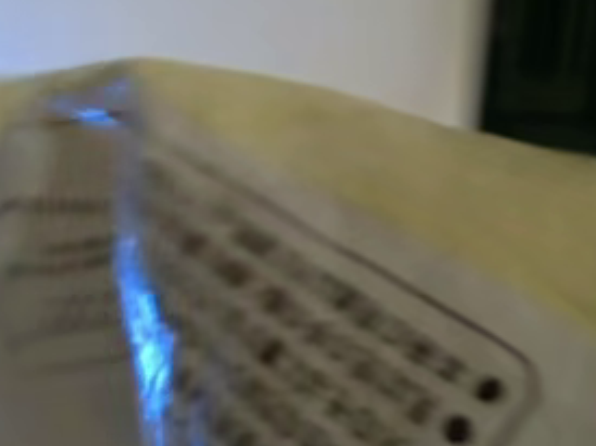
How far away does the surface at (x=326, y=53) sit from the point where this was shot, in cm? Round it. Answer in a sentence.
The range from the camera to the surface at (x=326, y=53) is 30 cm.

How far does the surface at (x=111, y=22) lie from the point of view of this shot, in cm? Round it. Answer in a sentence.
As far as I can tell, the surface at (x=111, y=22) is 28 cm from the camera.

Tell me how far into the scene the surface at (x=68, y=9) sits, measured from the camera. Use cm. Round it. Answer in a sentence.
From the viewpoint of this photo, the surface at (x=68, y=9) is 27 cm away.

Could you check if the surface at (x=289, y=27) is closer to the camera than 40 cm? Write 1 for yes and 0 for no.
1

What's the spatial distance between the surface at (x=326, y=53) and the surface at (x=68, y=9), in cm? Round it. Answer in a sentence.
Going straight from the surface at (x=326, y=53) to the surface at (x=68, y=9) covers 10 cm.

